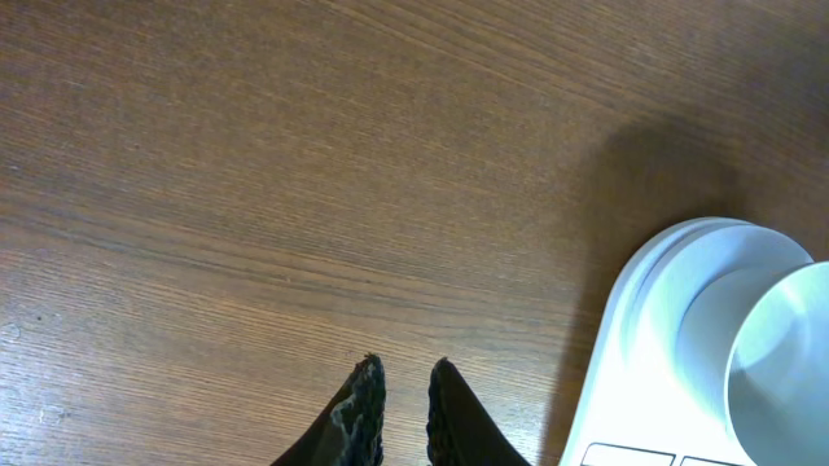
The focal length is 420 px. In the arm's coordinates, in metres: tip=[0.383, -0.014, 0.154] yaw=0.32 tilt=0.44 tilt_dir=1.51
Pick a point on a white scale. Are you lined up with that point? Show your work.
White scale: pixel (643, 426)
Spot straight below the gripper: (367, 276)
Error right in the picture ≈ 0.178 m
Error up in the picture ≈ -0.099 m
Picture right, in the arm's axes = (cos(yaw), sin(yaw)) = (cos(0.32), sin(0.32)) = (0.949, 0.315)
Picture up, in the arm's axes = (-sin(yaw), cos(yaw)) = (-0.315, 0.949)
Move = error right × picture right + error up × picture up = 0.178 × (0.949, 0.315) + (-0.099) × (-0.315, 0.949) = (0.200, -0.038) m
Target = tip + move = (0.383, -0.014) + (0.200, -0.038) = (0.583, -0.052) m
Length of the move = √(0.200² + (-0.038)²) = 0.204 m
Lined up (within 0.02 m)? 0.204 ≥ 0.02, so no
